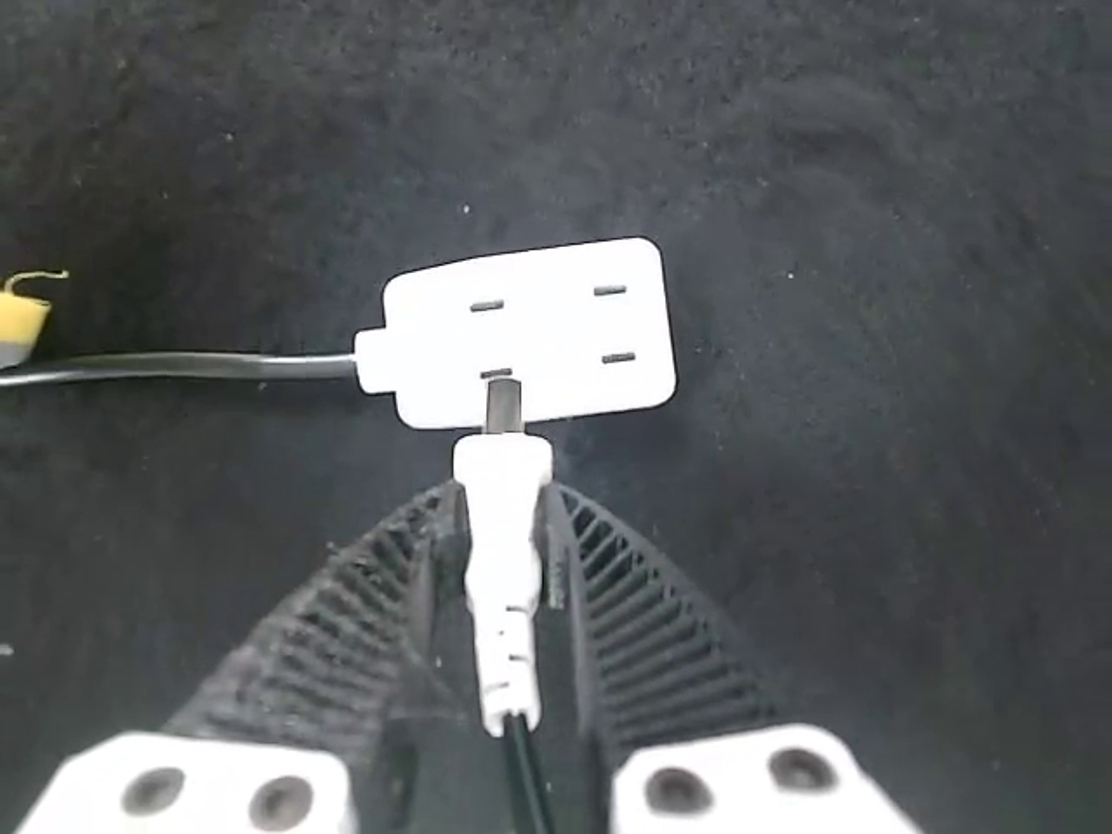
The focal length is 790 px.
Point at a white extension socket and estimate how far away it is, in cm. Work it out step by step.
Position in the image: (565, 320)
Endpoints: (357, 357), (667, 319)
Apparent size = sqrt((667 - 357)^2 + (357 - 319)^2) = 312 px
Real size ≈ 5.5 cm
Distance from the camera = focal length * real size / apparent size = 790 * 5.5 / 312 = 13.9 cm
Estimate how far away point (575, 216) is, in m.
0.155
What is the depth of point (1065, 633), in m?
0.155
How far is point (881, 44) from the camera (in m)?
0.153
